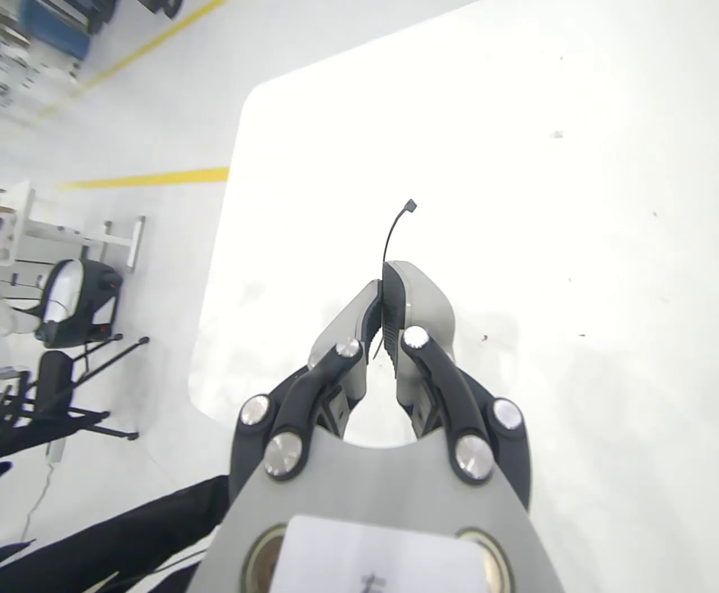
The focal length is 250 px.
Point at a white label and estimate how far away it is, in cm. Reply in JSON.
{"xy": [323, 555], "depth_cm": 4.5}
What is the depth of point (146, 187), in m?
2.153
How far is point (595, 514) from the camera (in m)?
0.191
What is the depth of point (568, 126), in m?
0.234
